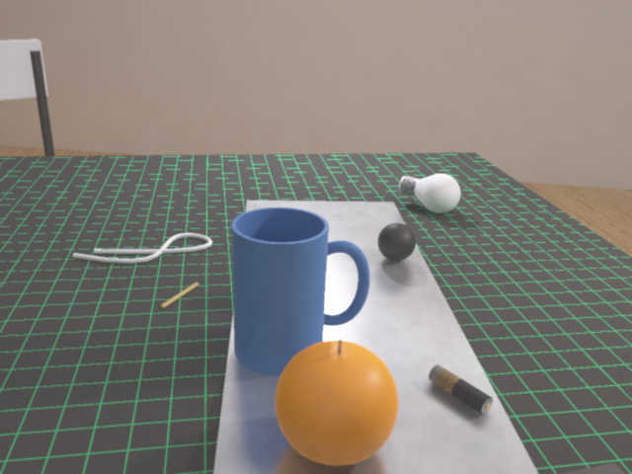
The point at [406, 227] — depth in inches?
I'd say 25.7 in.
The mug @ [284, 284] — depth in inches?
I'd say 17.1 in.
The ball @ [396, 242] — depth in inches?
I'd say 25.3 in.
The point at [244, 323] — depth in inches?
I'd say 18.1 in.
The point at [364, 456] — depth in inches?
I'd say 14.2 in.
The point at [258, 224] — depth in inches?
I'd say 19.2 in.
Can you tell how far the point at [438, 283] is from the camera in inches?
24.6 in or so.
